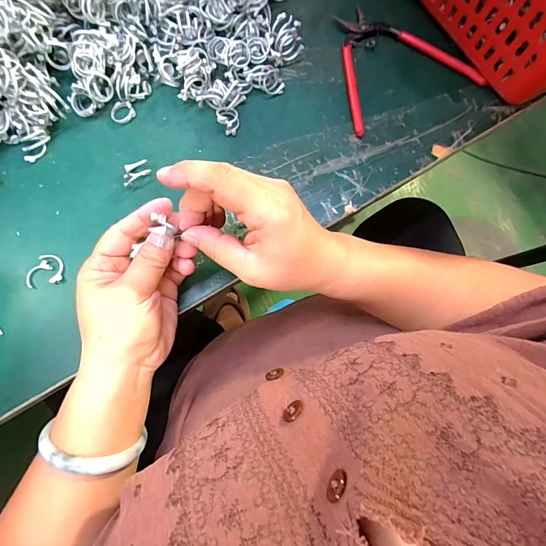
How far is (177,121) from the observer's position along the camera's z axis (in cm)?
32.0

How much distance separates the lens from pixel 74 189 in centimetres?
30.1

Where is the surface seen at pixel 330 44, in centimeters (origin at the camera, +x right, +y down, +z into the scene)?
(6.0, -24.0, 34.5)

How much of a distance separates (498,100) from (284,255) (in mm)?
302

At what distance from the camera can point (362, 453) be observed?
0.14 meters

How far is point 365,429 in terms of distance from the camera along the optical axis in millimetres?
151

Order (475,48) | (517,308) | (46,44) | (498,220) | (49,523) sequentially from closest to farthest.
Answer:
(49,523) → (517,308) → (46,44) → (475,48) → (498,220)

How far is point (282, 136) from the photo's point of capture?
322 mm

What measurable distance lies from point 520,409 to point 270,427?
11.3cm

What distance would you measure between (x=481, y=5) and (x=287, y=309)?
332 mm

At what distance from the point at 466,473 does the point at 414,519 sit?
2.7 cm

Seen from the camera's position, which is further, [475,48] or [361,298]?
[475,48]

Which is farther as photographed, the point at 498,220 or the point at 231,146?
the point at 498,220

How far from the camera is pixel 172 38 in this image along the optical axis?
31.8cm

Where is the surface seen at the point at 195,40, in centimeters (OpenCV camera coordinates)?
(-7.6, -22.7, 31.8)

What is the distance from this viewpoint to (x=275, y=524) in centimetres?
14.1

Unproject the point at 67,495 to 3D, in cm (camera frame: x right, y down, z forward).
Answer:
(-12.9, 14.0, 21.1)

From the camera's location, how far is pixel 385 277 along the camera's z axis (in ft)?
0.80

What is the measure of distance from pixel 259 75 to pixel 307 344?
0.25m

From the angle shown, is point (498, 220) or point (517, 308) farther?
point (498, 220)

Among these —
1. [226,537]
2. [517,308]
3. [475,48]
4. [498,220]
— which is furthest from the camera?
[498,220]

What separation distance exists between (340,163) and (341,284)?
139 mm

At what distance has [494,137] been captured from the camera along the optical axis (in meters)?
1.18
